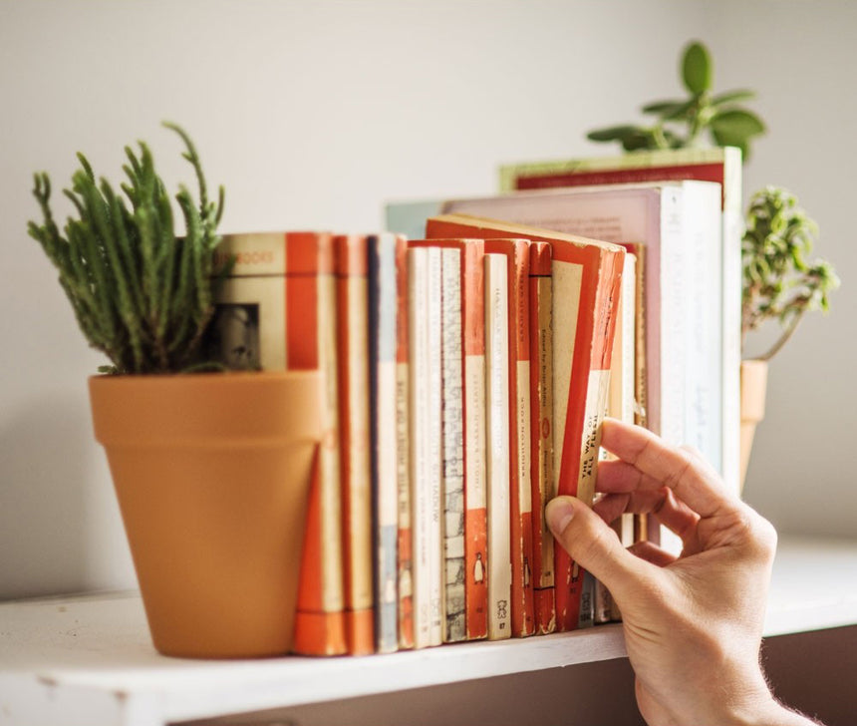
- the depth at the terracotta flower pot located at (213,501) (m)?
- 0.666 metres.
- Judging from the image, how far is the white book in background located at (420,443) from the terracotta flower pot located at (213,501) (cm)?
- 9.7 centimetres.
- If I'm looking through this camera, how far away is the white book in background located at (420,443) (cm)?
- 70.4 centimetres.
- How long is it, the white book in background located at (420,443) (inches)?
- 6.9 inches.
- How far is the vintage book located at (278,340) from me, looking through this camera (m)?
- 0.676 metres.
